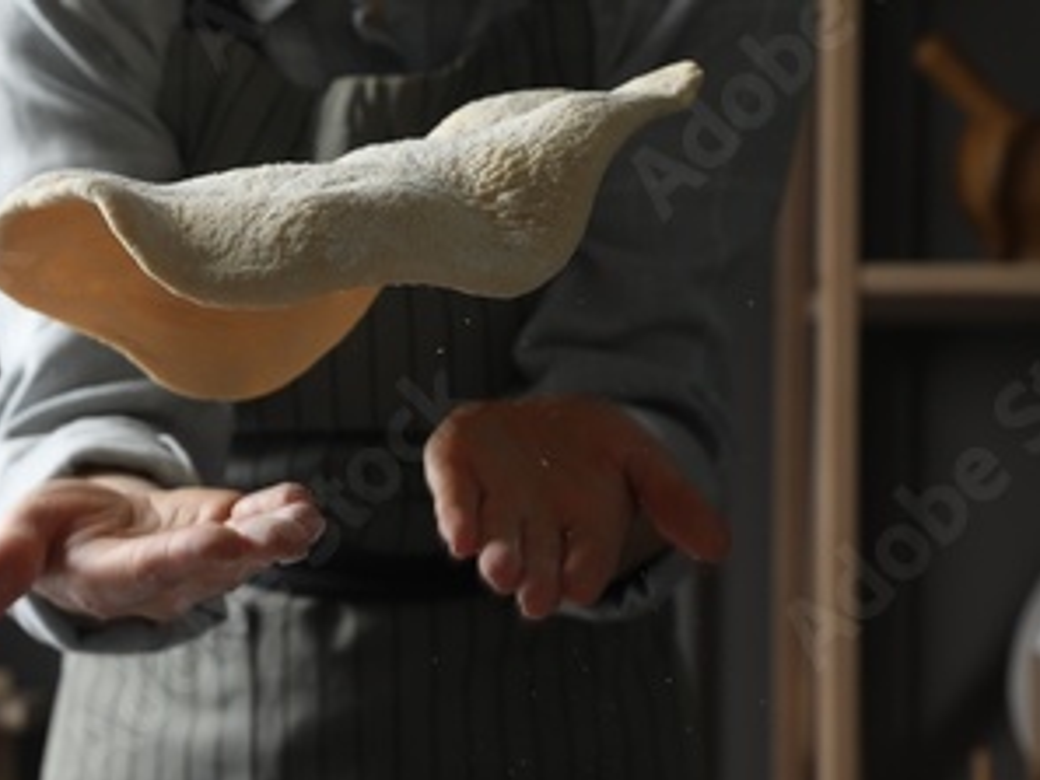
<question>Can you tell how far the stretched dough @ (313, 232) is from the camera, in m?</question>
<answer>around 1.541 meters</answer>
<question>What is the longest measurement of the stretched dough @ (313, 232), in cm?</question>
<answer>around 31.0 centimeters</answer>
